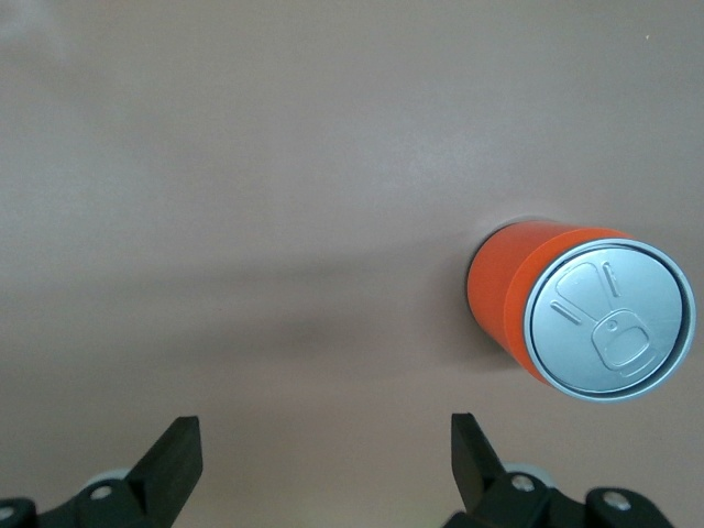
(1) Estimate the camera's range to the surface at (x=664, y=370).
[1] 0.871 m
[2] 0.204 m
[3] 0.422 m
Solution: 3
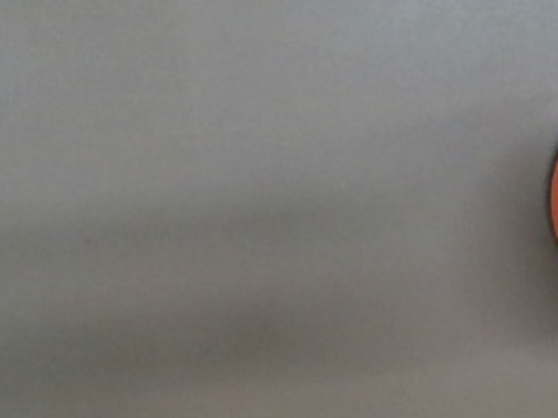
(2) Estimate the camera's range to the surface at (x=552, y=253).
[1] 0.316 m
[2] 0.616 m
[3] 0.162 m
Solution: 2
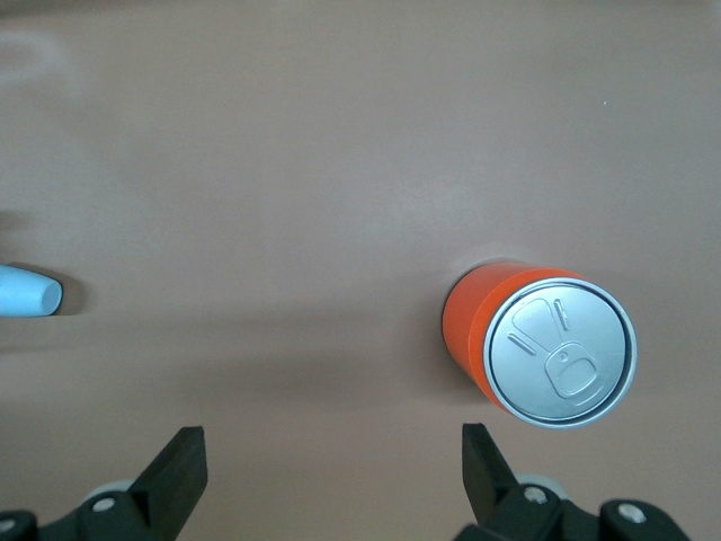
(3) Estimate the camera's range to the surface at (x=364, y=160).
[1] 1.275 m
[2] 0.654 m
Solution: 2
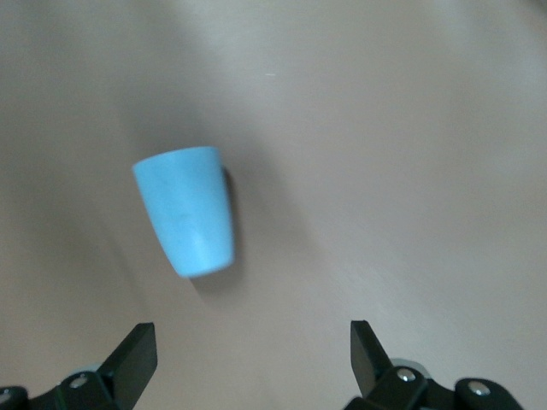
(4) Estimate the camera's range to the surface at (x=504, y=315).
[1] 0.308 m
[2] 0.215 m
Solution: 1
